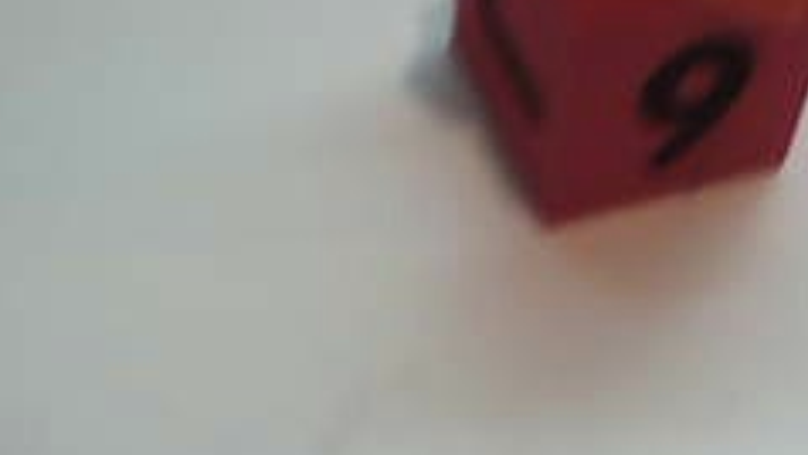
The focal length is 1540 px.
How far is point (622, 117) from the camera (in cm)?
26.4
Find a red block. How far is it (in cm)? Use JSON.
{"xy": [626, 89], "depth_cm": 25.9}
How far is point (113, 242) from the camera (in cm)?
26.7
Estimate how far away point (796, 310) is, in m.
0.27
